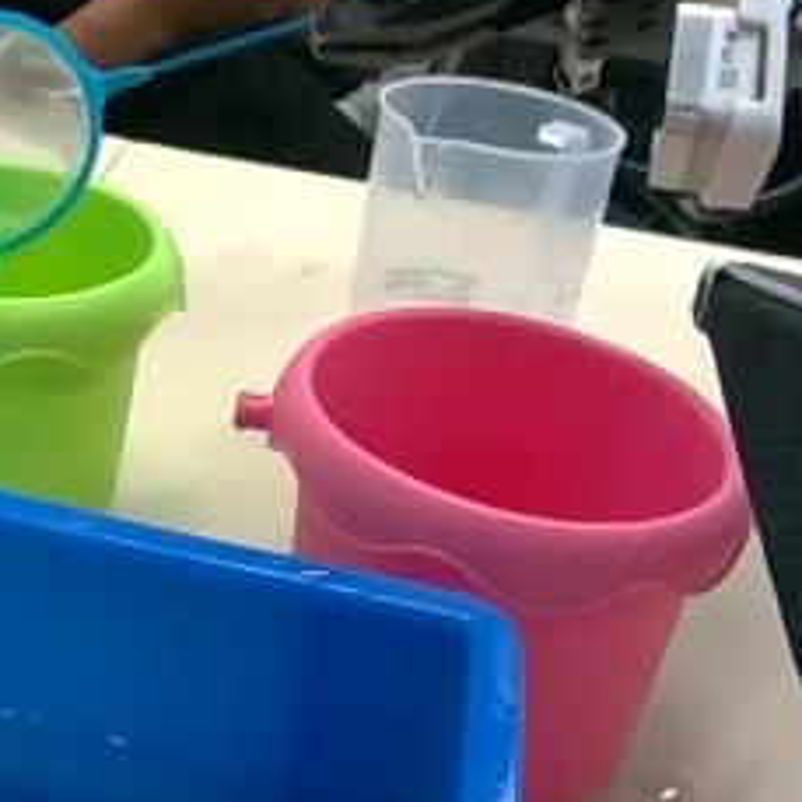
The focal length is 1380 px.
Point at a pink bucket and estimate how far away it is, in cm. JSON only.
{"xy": [502, 457], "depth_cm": 34.4}
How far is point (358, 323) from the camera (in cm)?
33.5
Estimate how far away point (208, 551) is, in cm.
26.2
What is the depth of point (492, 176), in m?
0.396
